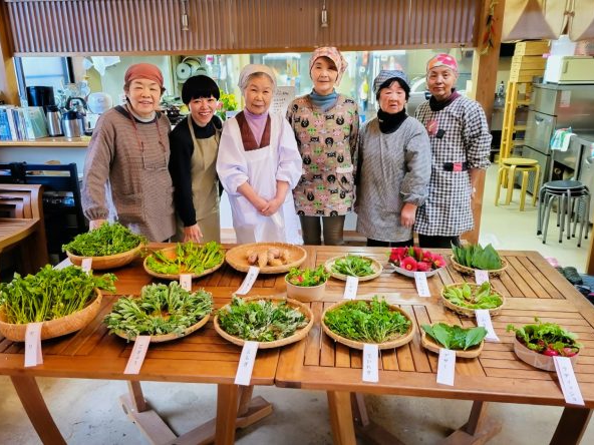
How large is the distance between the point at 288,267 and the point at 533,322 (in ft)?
2.79

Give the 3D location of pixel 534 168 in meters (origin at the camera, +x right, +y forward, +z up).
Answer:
(2.54, 5.14, 0.58)

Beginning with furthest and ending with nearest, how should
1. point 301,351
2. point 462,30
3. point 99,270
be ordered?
point 462,30, point 99,270, point 301,351

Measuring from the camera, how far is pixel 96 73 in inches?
191

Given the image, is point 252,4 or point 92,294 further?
point 252,4

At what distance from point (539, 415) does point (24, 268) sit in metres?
3.25

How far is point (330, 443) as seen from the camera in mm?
2013

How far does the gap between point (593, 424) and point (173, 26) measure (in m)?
3.37

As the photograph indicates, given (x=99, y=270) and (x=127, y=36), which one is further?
(x=127, y=36)

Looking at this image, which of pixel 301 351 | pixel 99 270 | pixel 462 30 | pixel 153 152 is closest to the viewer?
pixel 301 351

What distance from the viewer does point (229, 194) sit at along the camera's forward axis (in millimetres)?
2464

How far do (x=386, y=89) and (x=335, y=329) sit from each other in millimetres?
1326

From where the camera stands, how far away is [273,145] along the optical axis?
2390mm

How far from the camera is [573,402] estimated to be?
3.78ft

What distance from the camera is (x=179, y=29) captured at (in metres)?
3.31

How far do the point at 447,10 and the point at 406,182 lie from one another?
1454 millimetres

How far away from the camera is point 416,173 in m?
2.33

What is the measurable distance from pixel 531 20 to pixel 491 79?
0.49 m

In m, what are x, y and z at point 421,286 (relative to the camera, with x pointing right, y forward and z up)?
(0.45, 1.72, -0.23)

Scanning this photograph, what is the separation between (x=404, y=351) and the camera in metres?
1.35

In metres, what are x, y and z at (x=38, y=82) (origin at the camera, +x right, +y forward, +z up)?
(-2.29, 4.11, 1.24)

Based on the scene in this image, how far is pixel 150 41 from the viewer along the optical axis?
336 cm

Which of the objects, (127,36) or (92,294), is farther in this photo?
(127,36)
